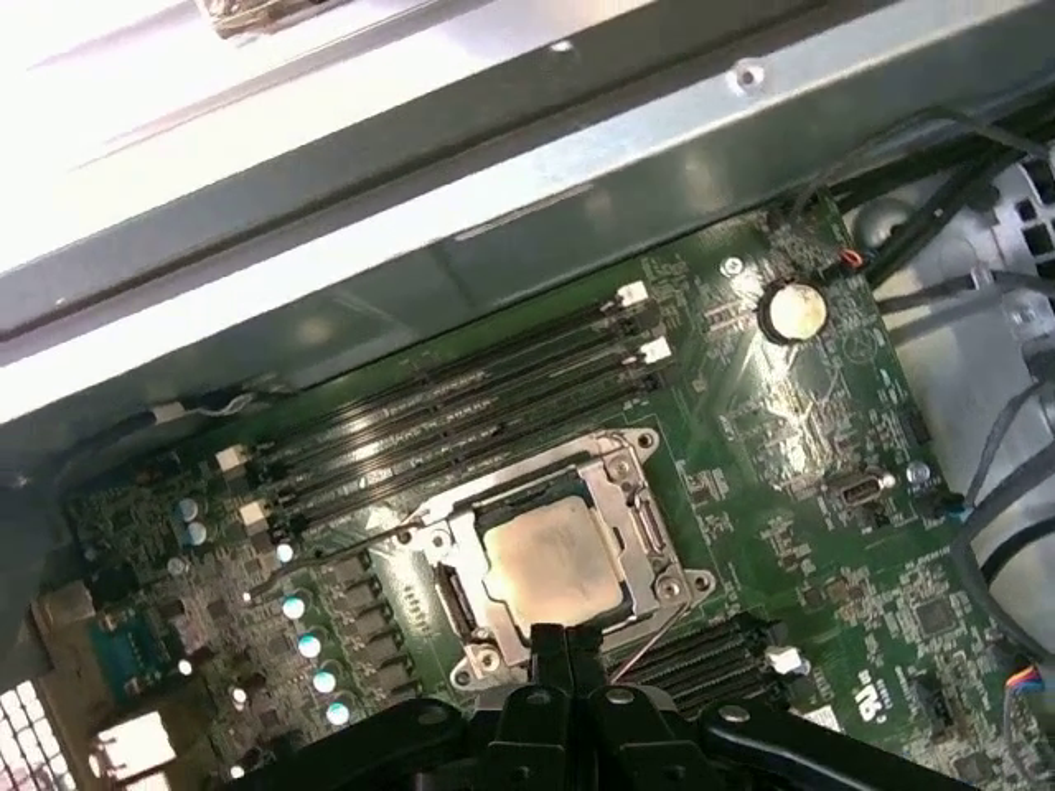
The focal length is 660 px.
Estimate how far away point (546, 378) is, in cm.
23.4
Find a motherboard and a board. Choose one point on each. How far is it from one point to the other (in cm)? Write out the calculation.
Motherboard: at (676, 444), depth ≈ 23.6 cm
Board: at (764, 421), depth ≈ 23.5 cm
Gap in the image plane ≈ 3.3 cm
Depth gap = 23.6 - 23.5 = 0.1 cm
Straight-line distance = √(gap in the image plane² + depth gap²) = √(3.3² + 0.1²) = 3.3 cm
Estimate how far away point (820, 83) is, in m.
0.087
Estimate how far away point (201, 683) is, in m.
0.237
